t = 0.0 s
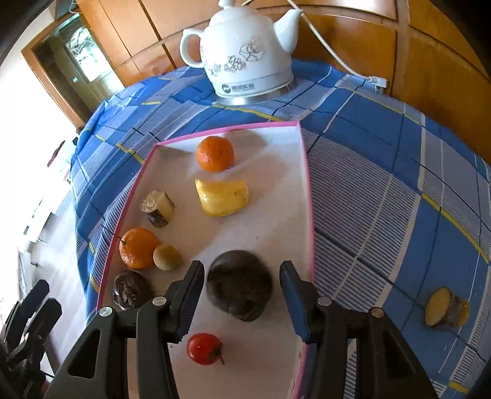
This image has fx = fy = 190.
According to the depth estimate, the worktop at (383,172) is 0.156 m from the camera.
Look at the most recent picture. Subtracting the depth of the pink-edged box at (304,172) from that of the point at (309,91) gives 0.104 m.
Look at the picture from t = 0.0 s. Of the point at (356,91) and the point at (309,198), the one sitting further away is the point at (356,91).
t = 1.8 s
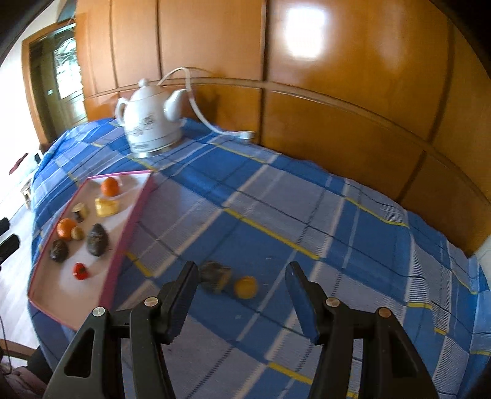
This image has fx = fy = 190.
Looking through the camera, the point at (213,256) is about 0.248 m away.
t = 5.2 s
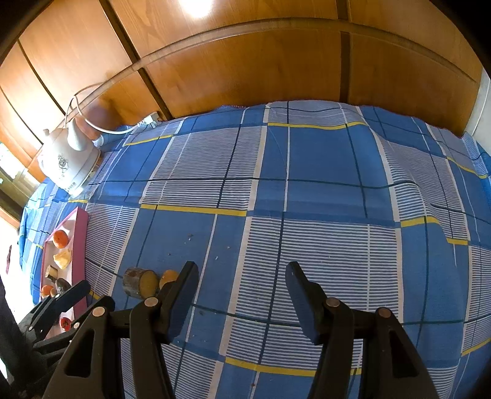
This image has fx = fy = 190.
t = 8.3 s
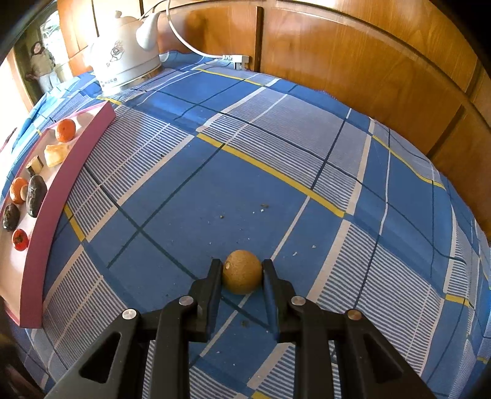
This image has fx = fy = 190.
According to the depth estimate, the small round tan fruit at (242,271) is 0.106 m from the camera.
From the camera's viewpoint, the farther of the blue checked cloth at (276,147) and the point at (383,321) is the blue checked cloth at (276,147).
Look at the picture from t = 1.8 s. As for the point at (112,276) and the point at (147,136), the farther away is the point at (147,136).
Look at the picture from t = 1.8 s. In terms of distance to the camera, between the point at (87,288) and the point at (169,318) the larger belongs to the point at (87,288).
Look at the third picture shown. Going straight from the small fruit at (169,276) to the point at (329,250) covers 0.162 m.
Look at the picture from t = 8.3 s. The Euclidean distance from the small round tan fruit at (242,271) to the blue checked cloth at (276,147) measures 0.129 m.
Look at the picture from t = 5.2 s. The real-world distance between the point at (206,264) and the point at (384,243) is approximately 0.192 m.
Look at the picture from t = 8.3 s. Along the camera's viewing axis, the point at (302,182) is 0.160 m out.
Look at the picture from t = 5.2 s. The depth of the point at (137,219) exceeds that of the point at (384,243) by 0.092 m.
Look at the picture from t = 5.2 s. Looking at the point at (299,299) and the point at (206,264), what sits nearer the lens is the point at (299,299).
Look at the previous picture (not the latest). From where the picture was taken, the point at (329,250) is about 0.169 m away.
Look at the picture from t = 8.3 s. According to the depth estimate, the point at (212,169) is 0.164 m from the camera.
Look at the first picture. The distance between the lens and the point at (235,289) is 0.110 m.
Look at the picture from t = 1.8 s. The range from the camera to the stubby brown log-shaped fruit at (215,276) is 0.196 m.
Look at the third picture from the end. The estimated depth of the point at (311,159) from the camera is 0.416 m.
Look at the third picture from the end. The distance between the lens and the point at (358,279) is 0.221 m.
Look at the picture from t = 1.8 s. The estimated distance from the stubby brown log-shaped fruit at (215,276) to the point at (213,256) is 0.054 m.
